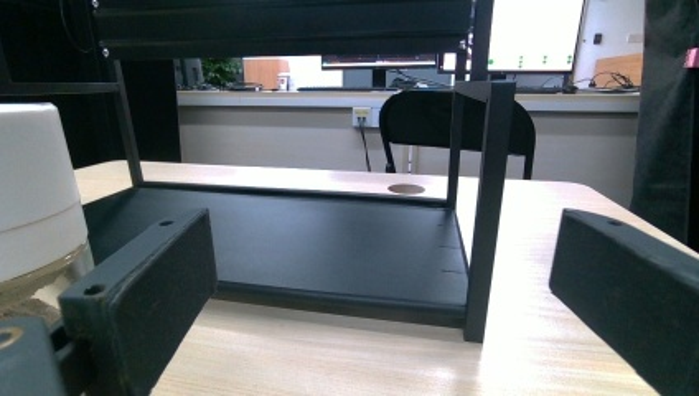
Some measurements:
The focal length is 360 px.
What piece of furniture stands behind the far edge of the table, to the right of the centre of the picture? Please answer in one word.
Chair
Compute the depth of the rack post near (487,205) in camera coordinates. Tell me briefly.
I'd estimate 6.8 in.
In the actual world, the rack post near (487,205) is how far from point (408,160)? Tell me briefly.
My estimate is 56.1 in.
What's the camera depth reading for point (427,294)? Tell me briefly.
Looks like 8.7 in.
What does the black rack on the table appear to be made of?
The rack appears to be made of black-painted metal.
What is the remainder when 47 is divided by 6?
The remainder when 47 is divided by 6 is 5.
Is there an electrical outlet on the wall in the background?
Yes, there is an electrical outlet on the wall in the background.
